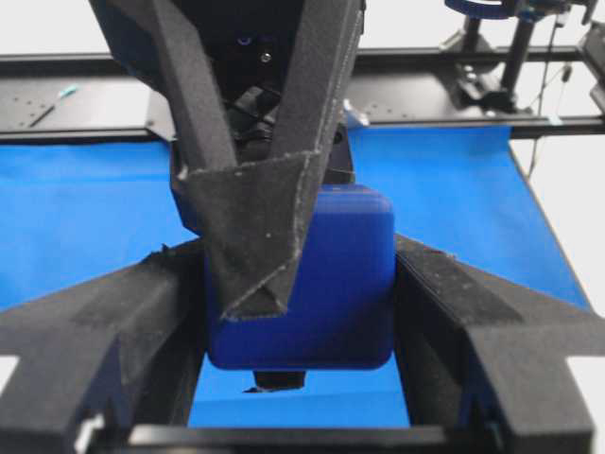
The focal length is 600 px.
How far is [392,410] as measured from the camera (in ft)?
1.493

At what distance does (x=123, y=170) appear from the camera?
24.84 inches

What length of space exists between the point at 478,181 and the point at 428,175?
0.053 m

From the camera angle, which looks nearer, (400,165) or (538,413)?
(538,413)

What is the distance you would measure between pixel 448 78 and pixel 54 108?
48.9cm

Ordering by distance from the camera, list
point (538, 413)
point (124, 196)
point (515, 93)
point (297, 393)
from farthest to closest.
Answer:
point (515, 93)
point (124, 196)
point (297, 393)
point (538, 413)

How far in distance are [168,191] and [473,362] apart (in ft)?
1.797

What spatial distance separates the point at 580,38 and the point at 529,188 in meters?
0.321

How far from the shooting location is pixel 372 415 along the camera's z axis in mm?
452

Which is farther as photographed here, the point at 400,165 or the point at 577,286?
the point at 400,165

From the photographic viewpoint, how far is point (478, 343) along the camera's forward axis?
9.2 cm

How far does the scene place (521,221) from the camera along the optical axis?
59.8 centimetres

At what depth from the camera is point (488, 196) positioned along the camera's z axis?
62.3 centimetres

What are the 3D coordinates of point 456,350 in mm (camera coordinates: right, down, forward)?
(27, 21, 98)

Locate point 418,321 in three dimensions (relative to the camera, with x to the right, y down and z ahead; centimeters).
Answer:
(2.6, 2.0, 12.3)

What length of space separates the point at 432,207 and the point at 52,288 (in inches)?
14.51

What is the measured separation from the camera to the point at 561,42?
834mm

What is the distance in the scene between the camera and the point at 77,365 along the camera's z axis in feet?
0.270

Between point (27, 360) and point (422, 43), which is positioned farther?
point (422, 43)

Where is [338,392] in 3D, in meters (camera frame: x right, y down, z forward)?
(0.036, 0.131, 0.464)

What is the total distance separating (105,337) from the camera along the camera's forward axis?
0.091 metres

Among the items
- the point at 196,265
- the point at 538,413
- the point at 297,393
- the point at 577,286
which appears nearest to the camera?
the point at 538,413

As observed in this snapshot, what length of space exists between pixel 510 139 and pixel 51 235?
506 mm
